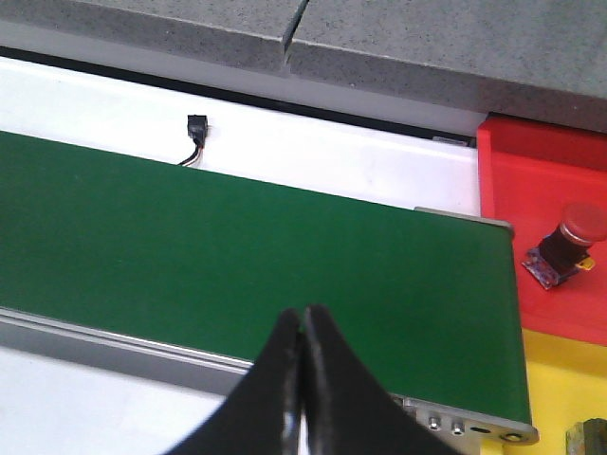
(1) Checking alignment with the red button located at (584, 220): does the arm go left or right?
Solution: right
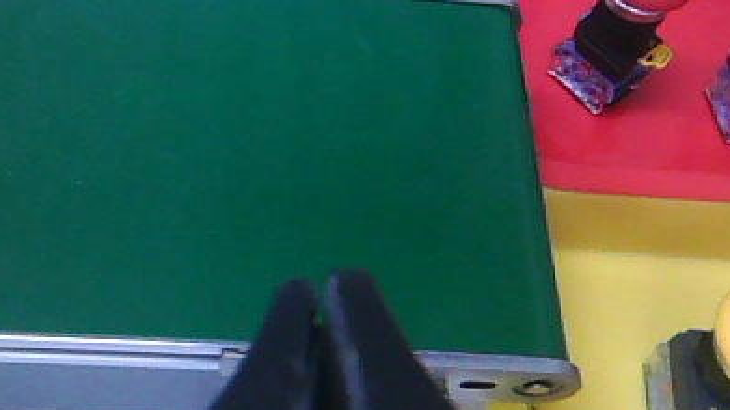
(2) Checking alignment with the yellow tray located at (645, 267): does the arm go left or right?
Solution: right
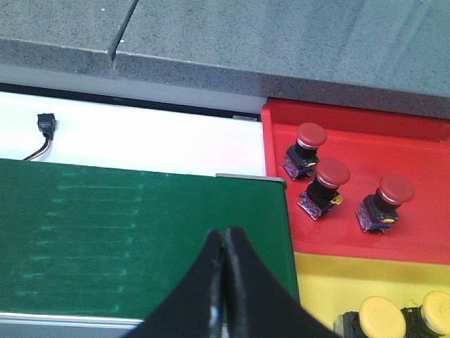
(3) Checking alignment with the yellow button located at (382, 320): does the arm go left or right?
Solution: right
